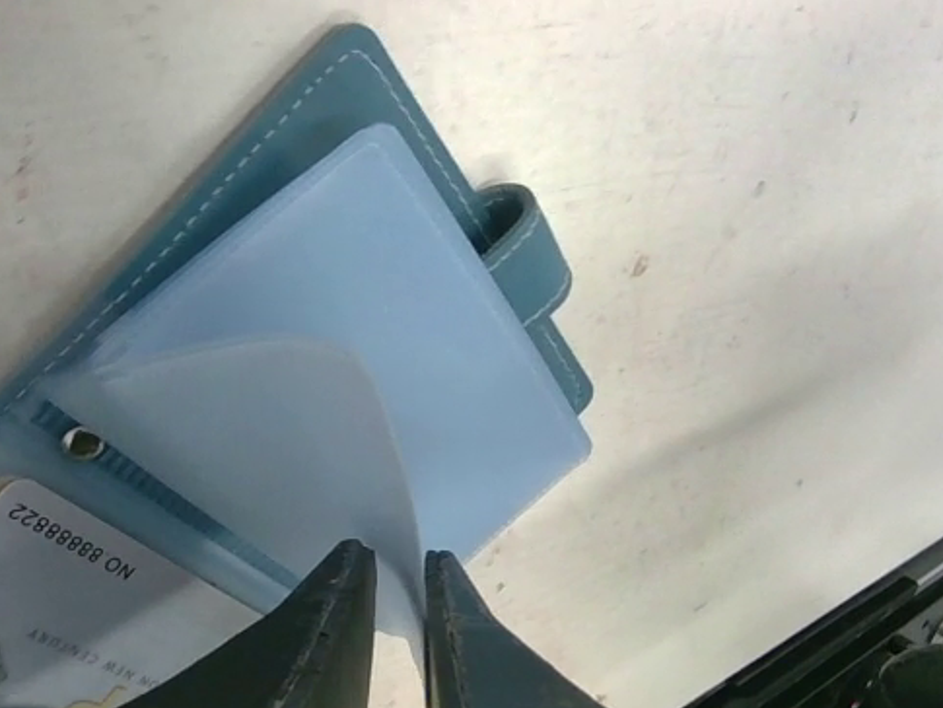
**Which way, right or left in the camera view, would the wallet located at 312,384 need to slide to close the horizontal gap with the credit card located at 55,617?**
left

**Sweeping across the picture rightward, which of the wallet located at 312,384 or the credit card located at 55,617 gets touched last?**
the wallet

**Sliding a ruler held flat across the picture from its bottom edge upward, which of the credit card located at 55,617 or the wallet located at 312,384 does the ruler reach first?**
the credit card

**If a printer prints this photo starting from its top edge, which of the credit card located at 55,617 or the wallet located at 312,384 gets printed first?**
the wallet

